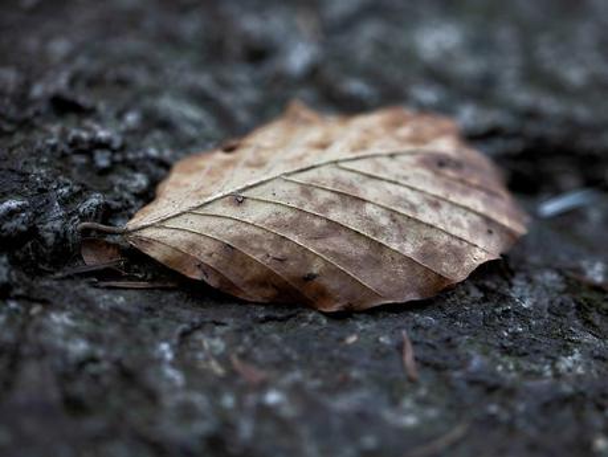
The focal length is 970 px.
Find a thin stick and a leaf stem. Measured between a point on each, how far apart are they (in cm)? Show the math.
Thin stick: at (134, 285), depth ≈ 14.7 cm
Leaf stem: at (101, 228), depth ≈ 15.1 cm
Offset across the image ≈ 1.0 cm
Depth offset = 15.1 − 14.7 = 0.4 cm
Total distance = √(offset across the image² + depth offset²) = √(1.0² + 0.4²) = 1.1 cm
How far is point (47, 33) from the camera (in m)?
0.21
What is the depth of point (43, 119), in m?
0.18
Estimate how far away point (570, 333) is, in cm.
15.2
